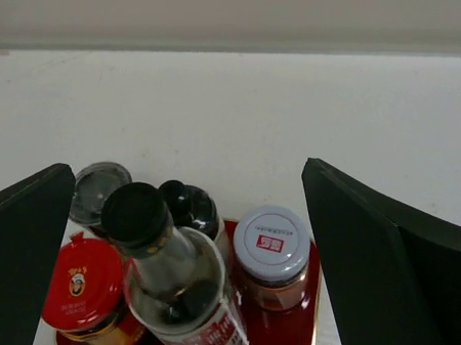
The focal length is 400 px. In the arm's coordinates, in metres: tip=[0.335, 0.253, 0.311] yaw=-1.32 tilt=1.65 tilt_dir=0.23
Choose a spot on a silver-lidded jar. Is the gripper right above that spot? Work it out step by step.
Silver-lidded jar: at (273, 244)
Spot straight below the gripper: below the picture
Offset right in the picture ≈ 0.026 m
Offset up in the picture ≈ 0.062 m
Picture right, in the arm's axes = (cos(yaw), sin(yaw)) = (cos(-1.32), sin(-1.32)) = (0.248, -0.969)
Picture up, in the arm's axes = (-sin(yaw), cos(yaw)) = (0.969, 0.248)
Move = offset right × picture right + offset up × picture up = 0.026 × (0.248, -0.969) + 0.062 × (0.969, 0.248) = (0.067, -0.010) m
New position = tip + move = (0.335, 0.253) + (0.067, -0.010) = (0.402, 0.243) m
Length of the move = √(0.067² + (-0.010)²) = 0.068 m
Lined up (within 0.02 m)? 0.068 ≥ 0.02, so no
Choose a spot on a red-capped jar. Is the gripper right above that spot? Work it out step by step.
Red-capped jar: at (84, 284)
Spot straight below the gripper: below the picture
Offset right in the picture ≈ -0.109 m
Offset up in the picture ≈ 0.026 m
Picture right, in the arm's axes = (cos(yaw), sin(yaw)) = (cos(-1.32), sin(-1.32)) = (0.248, -0.969)
Picture up, in the arm's axes = (-sin(yaw), cos(yaw)) = (0.969, 0.248)
Move = offset right × picture right + offset up × picture up = -0.109 × (0.248, -0.969) + 0.026 × (0.969, 0.248) = (-0.002, 0.112) m
New position = tip + move = (0.335, 0.253) + (-0.002, 0.112) = (0.333, 0.365) m
Length of the move = √((-0.002)² + 0.112²) = 0.112 m
Lined up (within 0.02 m)? 0.112 ≥ 0.02, so no
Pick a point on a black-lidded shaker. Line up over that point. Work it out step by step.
Black-lidded shaker: at (190, 203)
Spot straight below the gripper: below the picture
Offset right in the picture ≈ -0.034 m
Offset up in the picture ≈ 0.088 m
Picture right, in the arm's axes = (cos(yaw), sin(yaw)) = (cos(-1.32), sin(-1.32)) = (0.248, -0.969)
Picture up, in the arm's axes = (-sin(yaw), cos(yaw)) = (0.969, 0.248)
Move = offset right × picture right + offset up × picture up = -0.034 × (0.248, -0.969) + 0.088 × (0.969, 0.248) = (0.077, 0.055) m
New position = tip + move = (0.335, 0.253) + (0.077, 0.055) = (0.412, 0.308) m
Length of the move = √(0.077² + 0.055²) = 0.095 m
Lined up before moving (within 0.02 m)? 0.095 ≥ 0.02, so no
